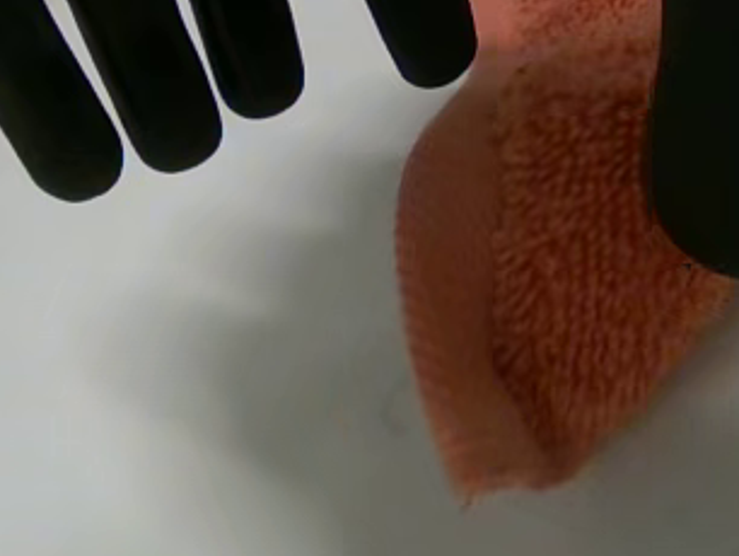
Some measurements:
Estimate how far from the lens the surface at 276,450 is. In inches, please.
Roughly 7.9 in
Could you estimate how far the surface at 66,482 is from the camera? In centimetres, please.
Roughly 22.2 cm
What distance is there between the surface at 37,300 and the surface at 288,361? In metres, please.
Roughly 0.100 m
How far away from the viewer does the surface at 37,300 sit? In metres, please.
Roughly 0.274 m
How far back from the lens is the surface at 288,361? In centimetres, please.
Roughly 21.4 cm
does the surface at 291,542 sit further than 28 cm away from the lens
No
